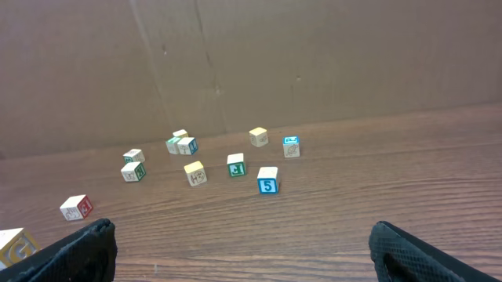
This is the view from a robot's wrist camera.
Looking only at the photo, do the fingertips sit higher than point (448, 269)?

Yes.

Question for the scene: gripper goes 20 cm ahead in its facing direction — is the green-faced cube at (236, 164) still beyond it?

Yes.

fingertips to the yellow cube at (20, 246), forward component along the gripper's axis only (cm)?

9.2

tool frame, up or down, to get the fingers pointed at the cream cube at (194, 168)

down

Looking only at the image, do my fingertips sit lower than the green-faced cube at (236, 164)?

Yes.

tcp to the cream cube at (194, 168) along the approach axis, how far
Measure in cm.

32.0

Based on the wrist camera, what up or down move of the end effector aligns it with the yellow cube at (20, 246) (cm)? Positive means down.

+10.9

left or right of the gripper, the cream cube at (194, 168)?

left

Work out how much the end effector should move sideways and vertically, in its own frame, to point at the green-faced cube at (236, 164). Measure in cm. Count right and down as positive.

-2.4, +15.7

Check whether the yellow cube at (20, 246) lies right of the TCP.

No.

